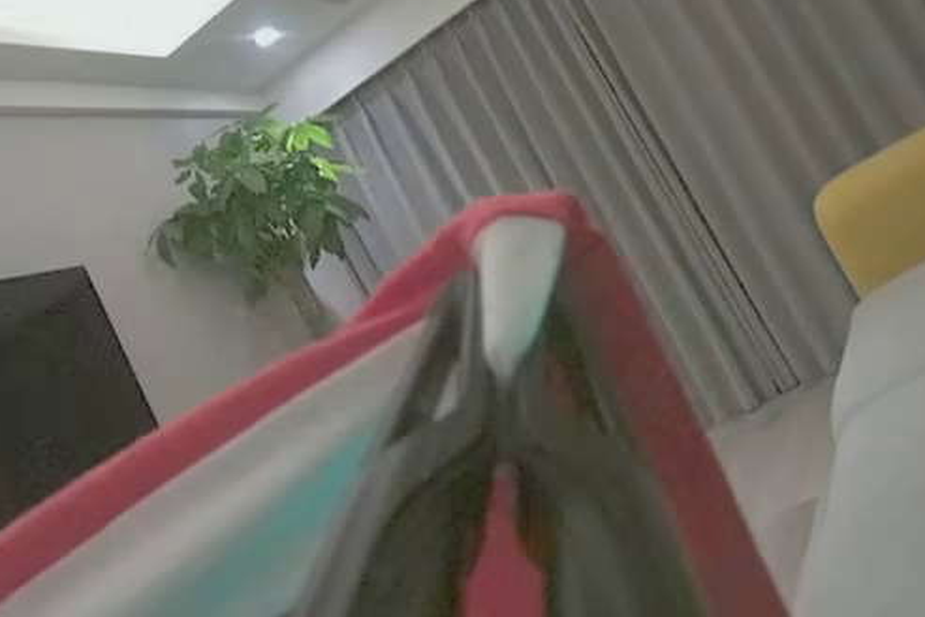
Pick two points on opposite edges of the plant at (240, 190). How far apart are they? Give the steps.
Actual size ≈ 75.2 cm
Opposite edges: (174, 160), (344, 239)
Apparent size = √((344 − 174)² + (239 − 160)²) = 187 px
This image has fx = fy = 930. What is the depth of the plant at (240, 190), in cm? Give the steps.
Depth = focal length × actual size ÷ apparent size = 930 × 75.2 ÷ 187 = 374.0 cm
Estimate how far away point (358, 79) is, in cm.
428.5
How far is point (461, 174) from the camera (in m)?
4.156
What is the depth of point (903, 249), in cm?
264.2
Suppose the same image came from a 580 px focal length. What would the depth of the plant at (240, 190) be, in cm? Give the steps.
Depth = focal length × actual size ÷ apparent size = 580 × 75.2 ÷ 187 = 233.2 cm
